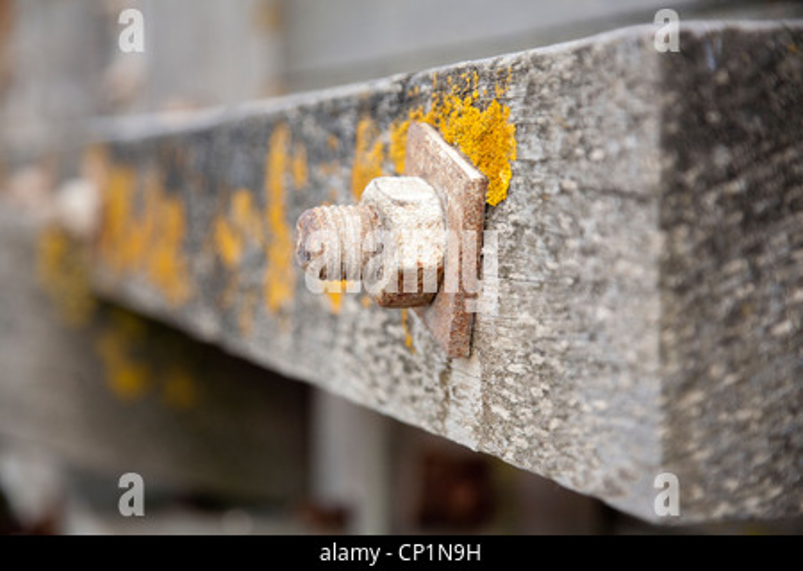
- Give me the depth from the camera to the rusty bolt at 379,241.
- In this image, the depth of the rusty bolt at 379,241 is roughly 0.403 meters.
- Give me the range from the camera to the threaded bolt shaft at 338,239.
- From the lens, the threaded bolt shaft at 338,239 is about 0.401 meters away.
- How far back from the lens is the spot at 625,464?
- Looking through the camera, the spot at 625,464 is about 0.349 meters away.
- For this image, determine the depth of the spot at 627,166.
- The camera sees the spot at 627,166 at a depth of 0.338 meters.
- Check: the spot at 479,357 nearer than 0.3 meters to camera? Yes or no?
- no
